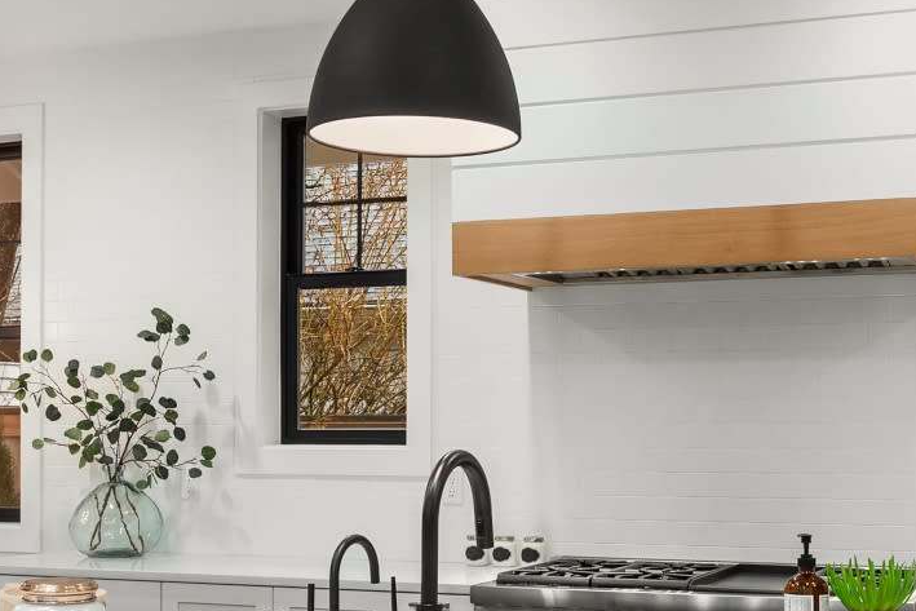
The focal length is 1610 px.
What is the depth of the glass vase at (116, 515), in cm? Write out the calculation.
Edge pixels: (69, 521), (164, 521)
Physical size ≈ 32.6 cm
Apparent size = 164 - 69 = 95 px
Depth = focal length × physical size / apparent size = 1610 × 32.6 / 95 = 552.5 cm
